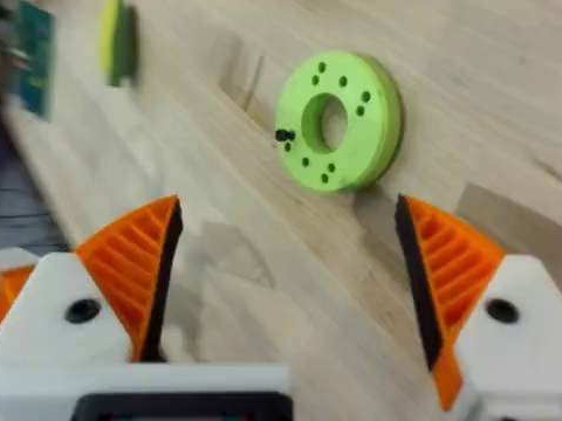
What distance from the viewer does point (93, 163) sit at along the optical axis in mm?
583

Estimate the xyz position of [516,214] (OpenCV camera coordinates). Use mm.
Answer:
(120, 2, 216)

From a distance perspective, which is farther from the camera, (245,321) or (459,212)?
(245,321)

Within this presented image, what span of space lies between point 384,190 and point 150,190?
0.29 metres

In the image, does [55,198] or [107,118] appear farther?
[55,198]

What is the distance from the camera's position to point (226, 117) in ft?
1.22

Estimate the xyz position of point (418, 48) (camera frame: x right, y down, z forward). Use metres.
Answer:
(0.079, -0.094, 0.244)

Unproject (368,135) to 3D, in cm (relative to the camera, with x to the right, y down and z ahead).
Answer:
(5.1, -4.5, 25.1)

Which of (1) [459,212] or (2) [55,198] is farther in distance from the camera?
(2) [55,198]

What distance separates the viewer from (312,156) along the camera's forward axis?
28.3cm

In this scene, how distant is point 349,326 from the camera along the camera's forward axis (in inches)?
11.66

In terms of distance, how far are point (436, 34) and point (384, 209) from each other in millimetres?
106

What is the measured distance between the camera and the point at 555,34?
0.20 m

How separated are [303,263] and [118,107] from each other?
1.100 feet

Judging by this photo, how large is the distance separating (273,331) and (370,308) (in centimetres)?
9.9

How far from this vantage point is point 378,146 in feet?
0.81

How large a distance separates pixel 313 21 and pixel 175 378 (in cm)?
25.4

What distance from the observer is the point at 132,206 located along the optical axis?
1.657 feet

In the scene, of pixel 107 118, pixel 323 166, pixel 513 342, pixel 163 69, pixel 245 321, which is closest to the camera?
pixel 513 342

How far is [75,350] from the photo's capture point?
0.456 ft

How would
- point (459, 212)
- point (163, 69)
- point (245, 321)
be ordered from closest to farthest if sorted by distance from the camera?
point (459, 212)
point (245, 321)
point (163, 69)

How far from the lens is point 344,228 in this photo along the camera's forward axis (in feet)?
0.96

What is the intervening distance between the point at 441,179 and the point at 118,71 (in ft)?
1.26
